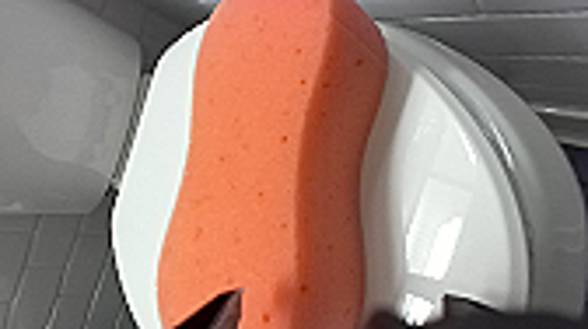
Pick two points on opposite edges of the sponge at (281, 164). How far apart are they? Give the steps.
Physical size ≈ 10.3 cm
Edges: (192, 155), (359, 173)
Size in the image = √((359 - 192)² + (173 - 155)²) = 168 px
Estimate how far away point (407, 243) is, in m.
0.163
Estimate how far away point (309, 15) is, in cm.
15.4
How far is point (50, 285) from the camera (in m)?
0.687
